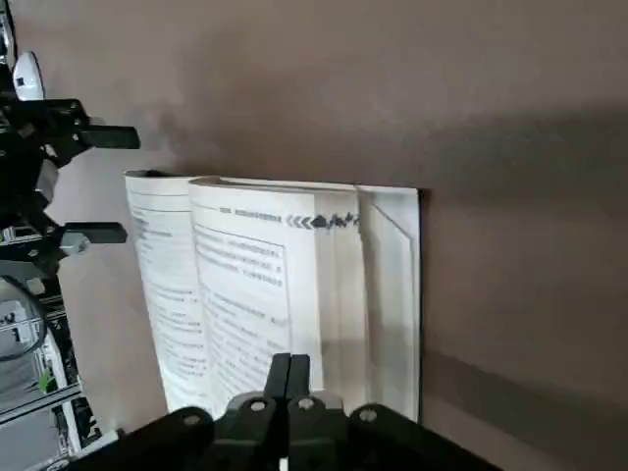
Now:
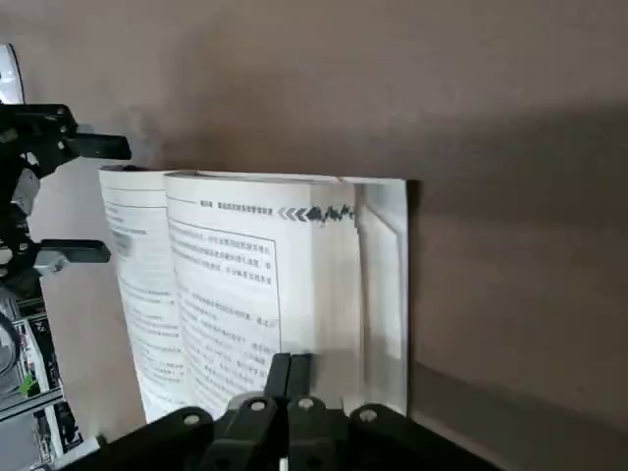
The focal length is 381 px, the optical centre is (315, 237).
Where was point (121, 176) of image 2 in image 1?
[146, 182]
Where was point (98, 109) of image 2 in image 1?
[118, 114]
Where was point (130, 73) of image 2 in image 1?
[151, 80]
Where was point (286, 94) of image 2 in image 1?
[303, 103]
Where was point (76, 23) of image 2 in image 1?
[96, 32]
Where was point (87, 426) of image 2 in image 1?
[107, 420]
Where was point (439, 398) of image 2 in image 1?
[449, 386]
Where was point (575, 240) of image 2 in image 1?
[573, 239]
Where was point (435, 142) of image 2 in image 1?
[444, 149]
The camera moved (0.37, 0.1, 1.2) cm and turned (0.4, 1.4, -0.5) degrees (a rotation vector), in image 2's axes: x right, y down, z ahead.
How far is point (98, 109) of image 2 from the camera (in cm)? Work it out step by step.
Same point in image 1: (118, 114)
Lens distortion: small
Without the rotation = (118, 114) rotated by (-0.4, -1.4, 0.5) degrees = (108, 114)
Parallax in x = 108 − 98 = 10 px
Pixels from centre = 108 − 315 = -207 px
Depth = (focal length × move right − pixels from centre × move ahead) ÷ parallax = (381 × 0.37 − (-207) × 1.2) ÷ 10 = (140.97 − (-248.4)) ÷ 10 = 389.37 ÷ 10 = 38.9 cm
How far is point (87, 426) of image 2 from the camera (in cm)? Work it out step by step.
Same point in image 1: (107, 420)
Lens distortion: small
Without the rotation = (107, 420) rotated by (-0.4, -1.4, 0.5) degrees = (92, 424)
Parallax in x = 92 − 87 = 5 px, too small to triangulate
Estimated depth ≈ 93.2 cm
